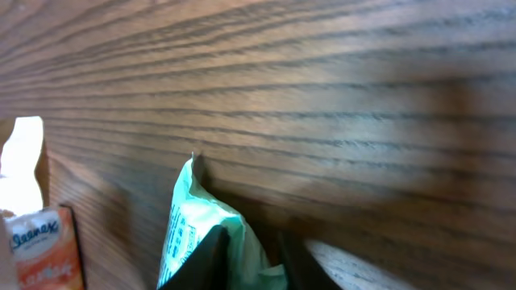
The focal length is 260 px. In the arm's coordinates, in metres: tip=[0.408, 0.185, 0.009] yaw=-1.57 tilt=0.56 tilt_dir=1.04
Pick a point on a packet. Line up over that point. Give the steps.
Packet: pixel (199, 212)
Where the gripper would land: (255, 240)
Offset right in the picture ≈ -0.022 m
Offset up in the picture ≈ 0.008 m
Picture right, in the arm's axes = (cos(yaw), sin(yaw)) = (cos(-1.57), sin(-1.57)) = (0.001, -1.000)
Picture up, in the arm's axes = (-sin(yaw), cos(yaw)) = (1.000, 0.001)
Move = offset right × picture right + offset up × picture up = -0.022 × (0.001, -1.000) + 0.008 × (1.000, 0.001) = (0.008, 0.022) m
New position = tip + move = (0.408, 0.185) + (0.008, 0.022) = (0.416, 0.207) m
Distance to move = √(0.008² + 0.022²) = 0.023 m
Lined up before the move (within 0.02 m)? 0.023 ≥ 0.02, so no
